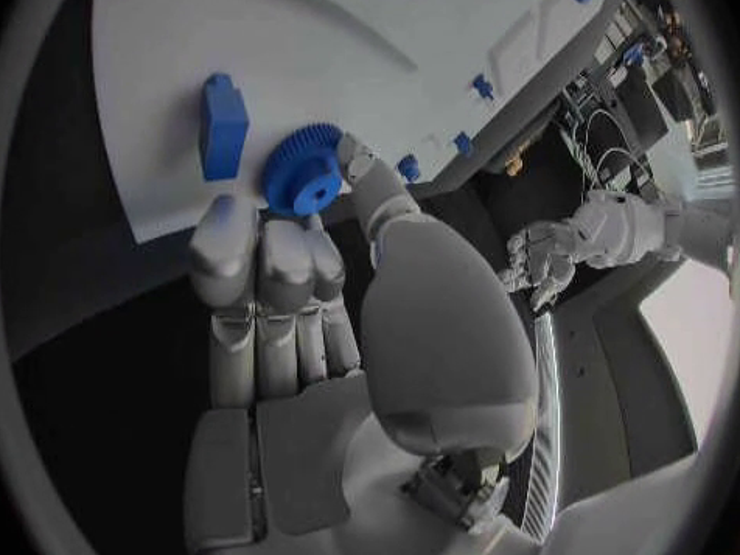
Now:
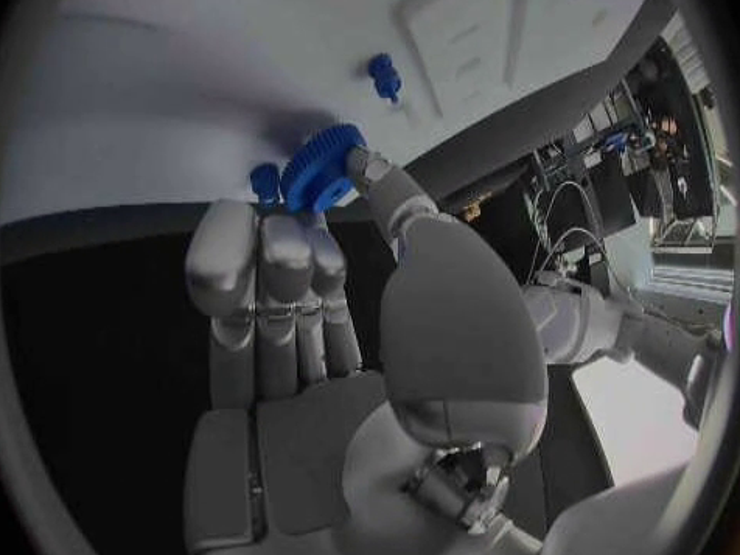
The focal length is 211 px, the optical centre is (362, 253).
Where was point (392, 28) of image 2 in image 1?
[484, 63]
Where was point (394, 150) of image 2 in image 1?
[470, 128]
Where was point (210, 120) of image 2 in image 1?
[398, 128]
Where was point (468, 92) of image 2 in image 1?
[515, 78]
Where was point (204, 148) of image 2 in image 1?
[386, 147]
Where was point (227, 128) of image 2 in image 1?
[403, 133]
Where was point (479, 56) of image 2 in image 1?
[521, 59]
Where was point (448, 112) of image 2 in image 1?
[503, 93]
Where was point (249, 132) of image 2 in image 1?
[410, 134]
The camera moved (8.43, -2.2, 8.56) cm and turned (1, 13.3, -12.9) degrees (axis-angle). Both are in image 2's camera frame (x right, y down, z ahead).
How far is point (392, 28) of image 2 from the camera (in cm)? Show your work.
Match in image 1: (484, 63)
Lens distortion: too large to triangulate
Depth by eye ≈ 7.6 cm
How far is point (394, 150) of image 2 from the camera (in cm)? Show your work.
Match in image 1: (470, 128)
Lens distortion: too large to triangulate
Depth by eye ≈ 19.8 cm
